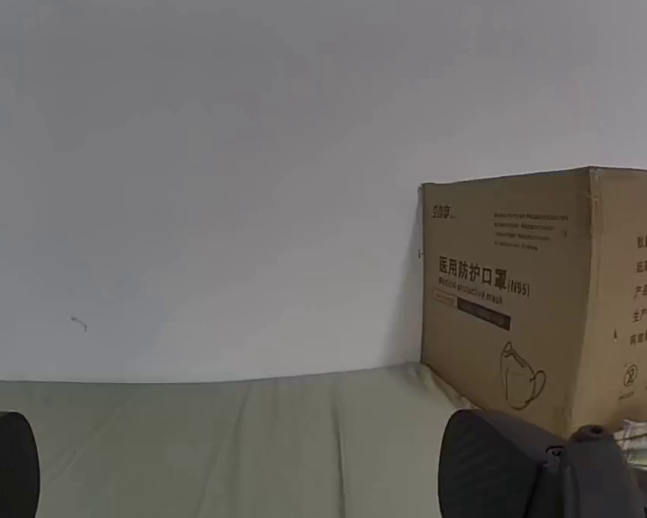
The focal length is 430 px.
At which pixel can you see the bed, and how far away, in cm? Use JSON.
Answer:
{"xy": [218, 509], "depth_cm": 56.1}

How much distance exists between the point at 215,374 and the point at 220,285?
237 mm

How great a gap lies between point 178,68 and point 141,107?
13.9 cm

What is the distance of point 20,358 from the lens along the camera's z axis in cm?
94.1

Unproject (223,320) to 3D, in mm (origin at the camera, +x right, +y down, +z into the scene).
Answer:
(-249, 158, 1076)

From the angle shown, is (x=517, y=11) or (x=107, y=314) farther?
(x=517, y=11)

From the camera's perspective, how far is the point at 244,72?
1.019 meters

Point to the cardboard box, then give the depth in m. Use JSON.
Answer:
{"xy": [568, 298], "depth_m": 0.661}

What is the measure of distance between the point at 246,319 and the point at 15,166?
2.382ft

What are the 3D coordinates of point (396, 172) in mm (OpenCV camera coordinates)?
(201, -228, 1151)

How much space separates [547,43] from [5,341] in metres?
1.880

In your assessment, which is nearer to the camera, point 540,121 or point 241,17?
point 241,17

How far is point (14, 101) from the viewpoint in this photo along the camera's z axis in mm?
865

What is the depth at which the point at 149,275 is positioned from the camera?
1015 millimetres

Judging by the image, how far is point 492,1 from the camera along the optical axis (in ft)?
3.819

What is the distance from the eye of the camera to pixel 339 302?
3.775ft

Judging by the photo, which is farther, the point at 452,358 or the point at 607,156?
the point at 607,156

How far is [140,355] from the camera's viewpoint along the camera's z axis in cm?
102.9

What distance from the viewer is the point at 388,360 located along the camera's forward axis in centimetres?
120.8
